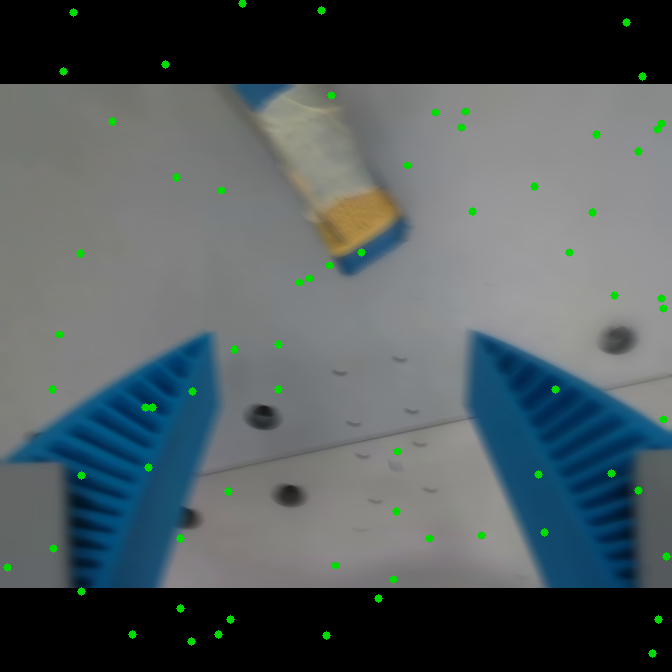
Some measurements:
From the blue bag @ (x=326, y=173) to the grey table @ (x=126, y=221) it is 111 mm.
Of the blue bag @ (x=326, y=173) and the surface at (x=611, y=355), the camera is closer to the blue bag @ (x=326, y=173).
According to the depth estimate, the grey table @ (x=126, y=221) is 333 mm from the camera.
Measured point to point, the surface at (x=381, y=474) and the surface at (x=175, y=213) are 202 mm apart.
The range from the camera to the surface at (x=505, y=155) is 320 mm.
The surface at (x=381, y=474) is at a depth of 404 mm.
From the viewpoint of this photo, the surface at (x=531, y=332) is 362 mm away.
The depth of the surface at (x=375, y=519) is 420 mm.
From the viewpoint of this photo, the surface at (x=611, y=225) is 336 mm away.
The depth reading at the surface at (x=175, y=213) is 331 mm.
